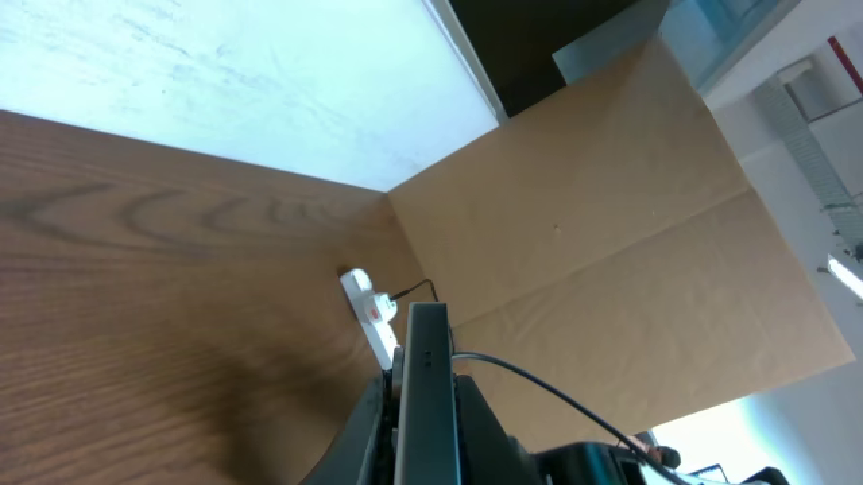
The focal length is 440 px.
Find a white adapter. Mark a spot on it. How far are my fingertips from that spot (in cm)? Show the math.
Where the fingertips would meet: at (430, 397), depth ≈ 9.5 cm
White adapter: at (375, 309), depth ≈ 75.1 cm
Ahead = object depth − fingertip depth = 75.1 − 9.5 = 65.6 cm
Right of the fingertips ≈ -10.1 cm
Down from the fingertips ≈ 8.0 cm
Total distance = √(ahead² + right² + down²) = √(65.6² + (-10.1)² + 8.0²) = 66.9 cm
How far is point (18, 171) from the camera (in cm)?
37.1
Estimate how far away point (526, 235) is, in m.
1.107
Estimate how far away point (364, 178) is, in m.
1.040
